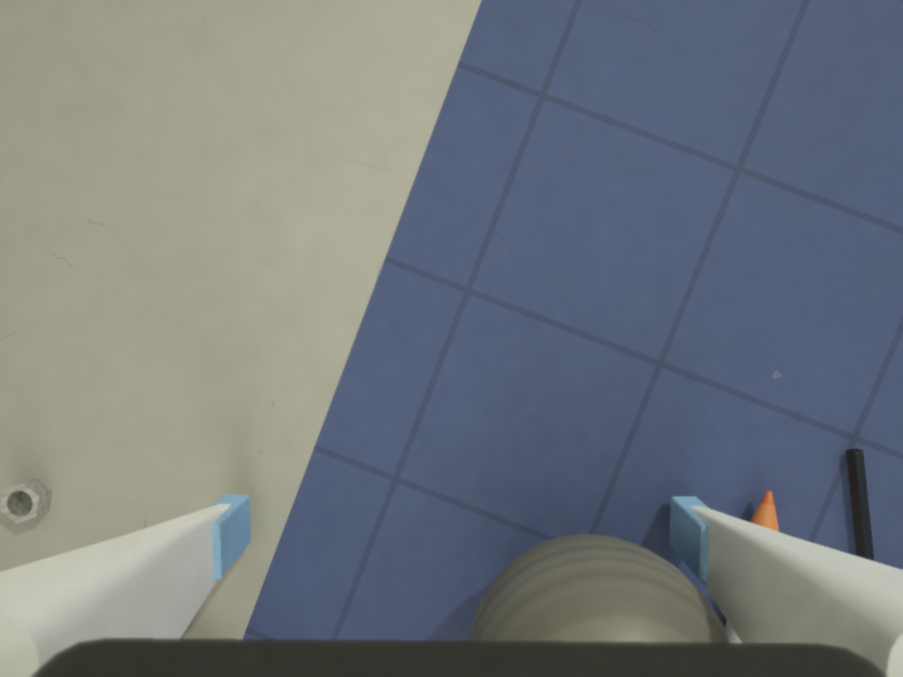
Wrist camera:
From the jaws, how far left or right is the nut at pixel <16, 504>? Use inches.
Left: 4.7 inches.

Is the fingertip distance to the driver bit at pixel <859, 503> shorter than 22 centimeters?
Yes.

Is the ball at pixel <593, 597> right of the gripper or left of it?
Right.

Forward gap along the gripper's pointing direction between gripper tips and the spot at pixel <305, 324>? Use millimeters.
7 millimeters.

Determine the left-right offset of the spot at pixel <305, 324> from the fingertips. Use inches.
Left: 1.6 inches.

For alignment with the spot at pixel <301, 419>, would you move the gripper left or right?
Left.

